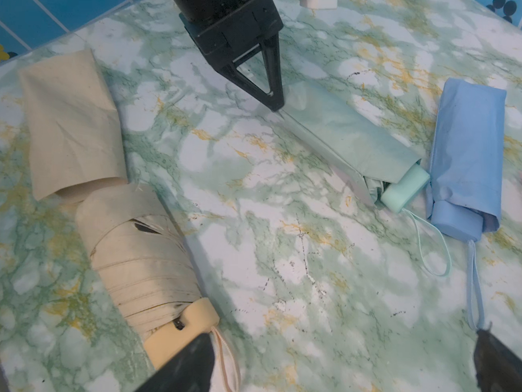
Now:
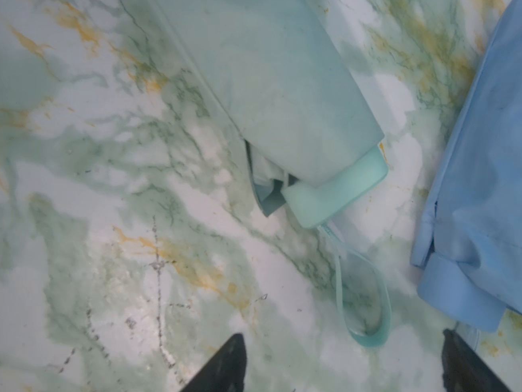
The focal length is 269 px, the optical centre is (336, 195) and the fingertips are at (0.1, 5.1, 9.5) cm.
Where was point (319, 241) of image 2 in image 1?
[375, 214]
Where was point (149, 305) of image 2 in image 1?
[299, 254]
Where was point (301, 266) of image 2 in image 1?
[368, 227]
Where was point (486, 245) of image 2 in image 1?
[454, 186]
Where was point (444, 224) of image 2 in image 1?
[435, 186]
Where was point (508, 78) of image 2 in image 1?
[447, 120]
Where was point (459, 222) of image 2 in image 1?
[441, 181]
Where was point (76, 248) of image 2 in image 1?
[265, 231]
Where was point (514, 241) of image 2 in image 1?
[466, 180]
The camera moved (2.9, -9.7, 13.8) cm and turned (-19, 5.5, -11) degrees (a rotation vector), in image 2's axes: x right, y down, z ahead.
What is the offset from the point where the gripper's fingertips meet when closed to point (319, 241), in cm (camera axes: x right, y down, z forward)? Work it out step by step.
Same point in image 1: (375, 214)
Lens distortion: small
With the camera's turn undone = (375, 214) rotated by (19, -5.5, 11) degrees = (354, 129)
Shift in y = 129 − 241 = -112 px
Pixels from centre = 129 − 195 = -66 px
Depth = (focal length × move down − pixels from centre × move ahead) / shift = (269 × (-9.7) − (-66) × 13.8) / (-112) = (-2609.3 − (-910.8)) / (-112) = -1698.5 / (-112) = 15.2 cm
Right of the camera ≈ -1.0 cm
Down from the camera ≈ 2.4 cm
Offset = (right, down, depth) − fingertips = (-1.0, 2.4, 15.2) − (0.1, 5.1, 9.5) = (-1.1, -2.7, 5.7) cm
Would closing now pinch that exact spot? no
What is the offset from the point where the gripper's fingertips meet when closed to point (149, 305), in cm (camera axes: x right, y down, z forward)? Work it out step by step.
Same point in image 1: (299, 254)
Lens distortion: small
With the camera's turn undone = (299, 254) rotated by (19, -5.5, 11) degrees = (271, 154)
Shift in y = 154 − 305 = -151 px
Pixels from centre = 154 − 195 = -41 px
Depth = (focal length × move down − pixels from centre × move ahead) / shift = (269 × (-9.7) − (-41) × 13.8) / (-151) = (-2609.3 − (-565.8)) / (-151) = -2043.5 / (-151) = 13.5 cm
Right of the camera ≈ -9.5 cm
Down from the camera ≈ 5.2 cm
Offset = (right, down, depth) − fingertips = (-9.5, 5.2, 13.5) − (0.1, 5.1, 9.5) = (-9.6, 0.1, 4.0) cm
Would closing now pinch that exact spot? no
